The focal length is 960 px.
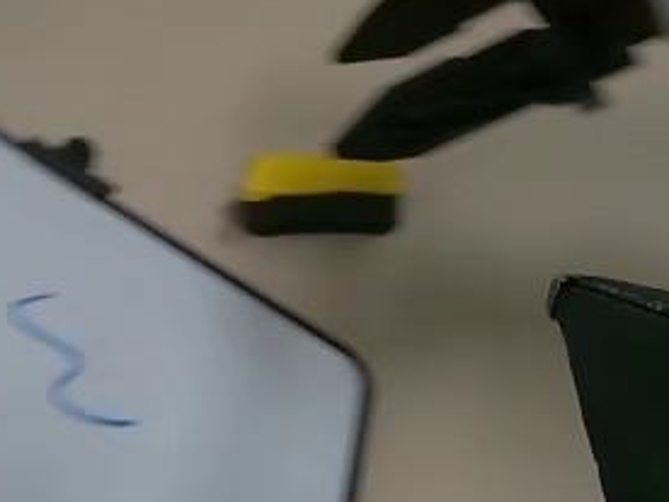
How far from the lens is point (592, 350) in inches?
4.08

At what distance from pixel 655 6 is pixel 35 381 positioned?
8.38 inches

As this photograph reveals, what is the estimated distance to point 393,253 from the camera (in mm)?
422

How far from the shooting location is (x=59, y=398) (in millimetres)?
260

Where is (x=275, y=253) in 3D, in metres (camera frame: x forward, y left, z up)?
(0.426, 0.027, -0.001)

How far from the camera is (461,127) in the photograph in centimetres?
34.1

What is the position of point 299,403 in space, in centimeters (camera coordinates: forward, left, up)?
(31.7, 1.2, -5.0)

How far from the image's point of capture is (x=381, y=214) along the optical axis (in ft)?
1.392

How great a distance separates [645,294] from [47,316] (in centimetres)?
21.2

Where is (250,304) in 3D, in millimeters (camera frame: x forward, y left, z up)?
(330, 29, -18)

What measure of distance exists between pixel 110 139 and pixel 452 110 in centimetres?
23.7

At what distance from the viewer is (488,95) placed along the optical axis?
0.331m

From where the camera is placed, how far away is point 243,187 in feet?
1.525

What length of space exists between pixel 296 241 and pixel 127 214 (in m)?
0.122

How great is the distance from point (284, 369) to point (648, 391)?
0.236 metres

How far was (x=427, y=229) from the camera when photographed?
43.2 cm

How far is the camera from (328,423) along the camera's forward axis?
0.321 meters
